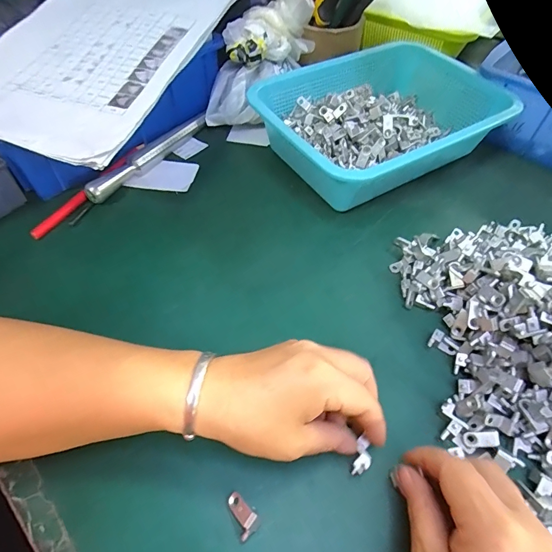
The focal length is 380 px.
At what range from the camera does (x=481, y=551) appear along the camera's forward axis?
0.560 feet

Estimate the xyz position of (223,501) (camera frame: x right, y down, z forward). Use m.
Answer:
(-0.034, 0.143, 0.239)

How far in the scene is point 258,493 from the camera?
242mm

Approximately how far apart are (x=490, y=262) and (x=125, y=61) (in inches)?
15.44

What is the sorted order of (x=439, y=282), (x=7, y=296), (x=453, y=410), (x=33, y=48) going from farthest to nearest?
1. (x=33, y=48)
2. (x=7, y=296)
3. (x=439, y=282)
4. (x=453, y=410)

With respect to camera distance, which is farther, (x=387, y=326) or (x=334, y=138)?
(x=334, y=138)

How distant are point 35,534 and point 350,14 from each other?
568 mm

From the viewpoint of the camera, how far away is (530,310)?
0.902 feet

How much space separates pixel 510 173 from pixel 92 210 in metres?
0.478

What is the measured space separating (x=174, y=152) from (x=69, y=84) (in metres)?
0.123

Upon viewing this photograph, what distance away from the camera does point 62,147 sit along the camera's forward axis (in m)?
0.322

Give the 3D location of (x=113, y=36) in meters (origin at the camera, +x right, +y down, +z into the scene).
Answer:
(-0.173, -0.254, 0.399)

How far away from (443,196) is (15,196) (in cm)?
46.0

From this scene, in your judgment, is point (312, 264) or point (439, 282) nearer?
point (439, 282)

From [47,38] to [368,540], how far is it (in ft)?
1.816

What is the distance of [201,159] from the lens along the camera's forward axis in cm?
46.3

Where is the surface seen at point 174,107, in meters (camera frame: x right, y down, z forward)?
(-0.124, -0.206, 0.458)

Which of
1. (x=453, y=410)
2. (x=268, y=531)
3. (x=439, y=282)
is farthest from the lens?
(x=439, y=282)

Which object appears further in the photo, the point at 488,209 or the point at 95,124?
the point at 488,209

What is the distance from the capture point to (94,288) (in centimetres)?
34.4

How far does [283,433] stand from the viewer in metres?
0.214

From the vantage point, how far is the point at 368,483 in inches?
9.68

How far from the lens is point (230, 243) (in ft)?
1.205
